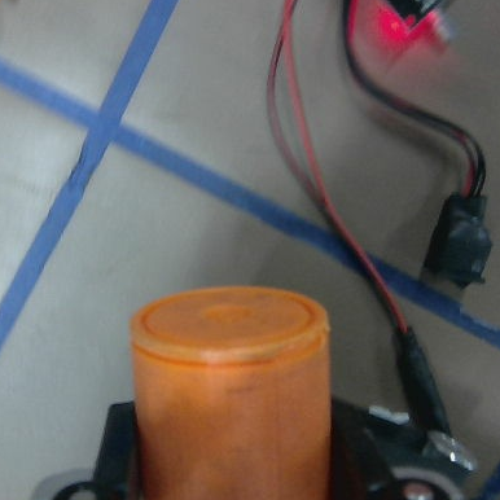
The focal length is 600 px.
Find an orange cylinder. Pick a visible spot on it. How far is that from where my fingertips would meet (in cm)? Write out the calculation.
Where the fingertips would meet: at (230, 437), depth ≈ 16.0 cm
Orange cylinder: at (229, 359), depth ≈ 12.7 cm
Ahead = object depth - fingertip depth = 12.7 - 16.0 = -3.3 cm
Right of the fingertips ≈ -0.3 cm
Down from the fingertips ≈ -2.9 cm
Straight-line distance = √(ahead² + right² + down²) = √((-3.3)² + (-0.3)² + (-2.9)²) = 4.4 cm
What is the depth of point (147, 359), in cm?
13.4
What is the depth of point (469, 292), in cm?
27.3
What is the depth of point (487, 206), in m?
0.26
